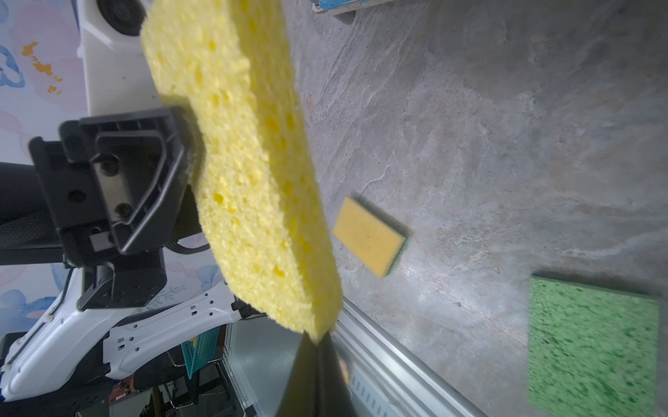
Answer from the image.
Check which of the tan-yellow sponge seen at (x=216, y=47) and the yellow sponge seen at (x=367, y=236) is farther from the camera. The yellow sponge, I'd say.
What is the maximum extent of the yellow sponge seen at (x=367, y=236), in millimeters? I make the yellow sponge seen at (x=367, y=236) about 111 mm.
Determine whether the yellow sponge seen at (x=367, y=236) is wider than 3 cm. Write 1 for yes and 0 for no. 1
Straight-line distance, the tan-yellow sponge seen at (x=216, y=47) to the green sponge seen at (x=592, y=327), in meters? That's roughly 0.316 m.
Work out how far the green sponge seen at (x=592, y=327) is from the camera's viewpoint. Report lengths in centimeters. Around 19.4 cm.
